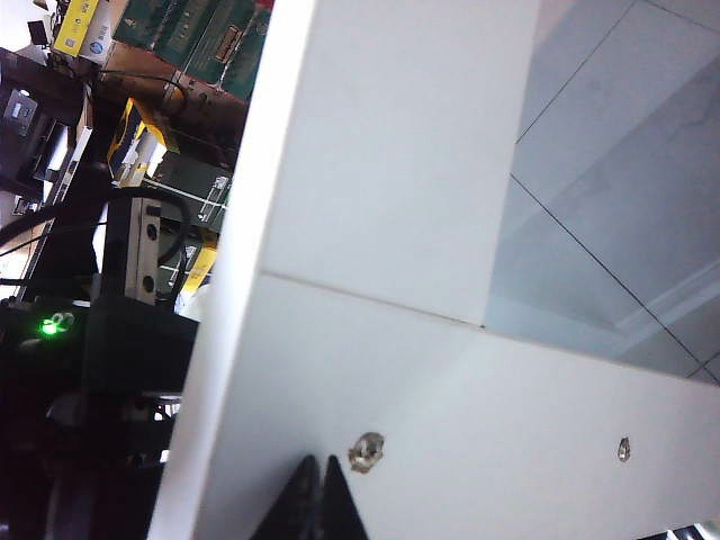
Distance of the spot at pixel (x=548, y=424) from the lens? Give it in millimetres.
~142 mm.
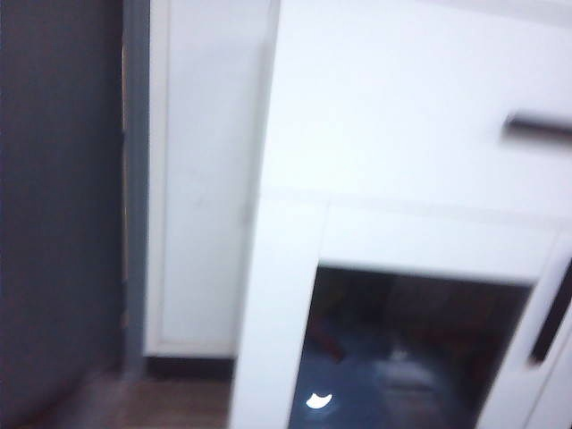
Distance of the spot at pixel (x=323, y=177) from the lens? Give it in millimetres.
~391 mm.
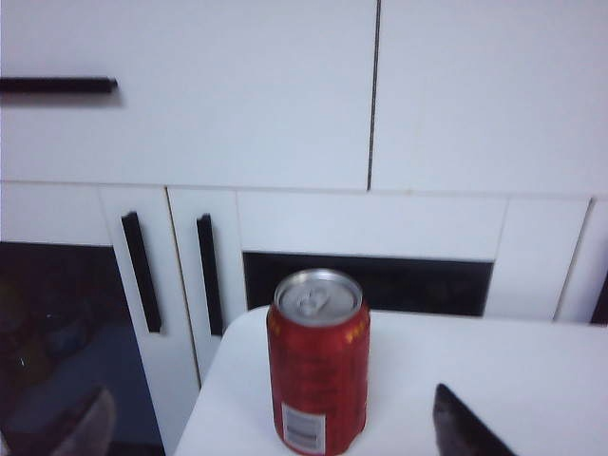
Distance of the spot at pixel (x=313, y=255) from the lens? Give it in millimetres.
~442 mm.
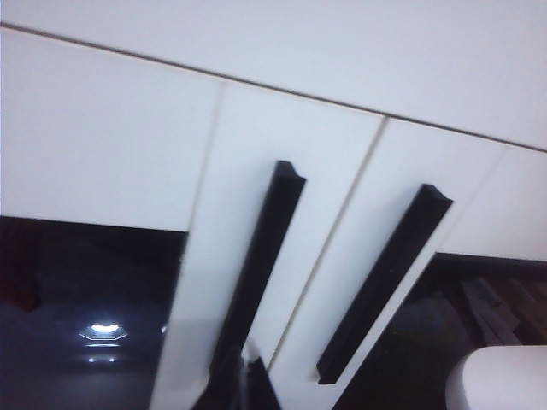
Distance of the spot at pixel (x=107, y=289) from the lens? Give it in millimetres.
~178 mm.
